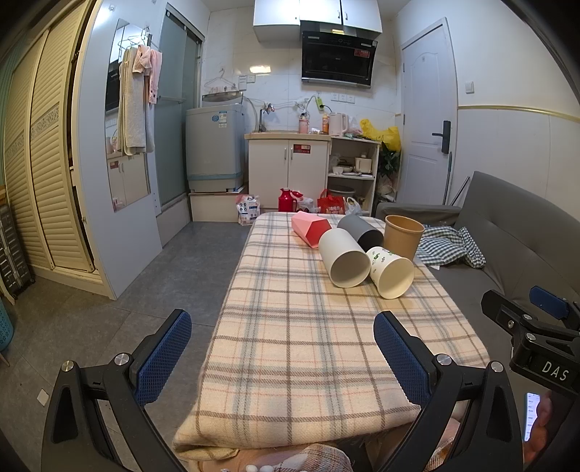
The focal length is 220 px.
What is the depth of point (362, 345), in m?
0.251
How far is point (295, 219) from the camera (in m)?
0.522
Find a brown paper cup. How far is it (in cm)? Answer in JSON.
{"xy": [403, 233], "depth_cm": 37.5}
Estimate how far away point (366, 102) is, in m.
1.863
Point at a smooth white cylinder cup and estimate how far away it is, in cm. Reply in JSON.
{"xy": [347, 264], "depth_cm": 35.1}
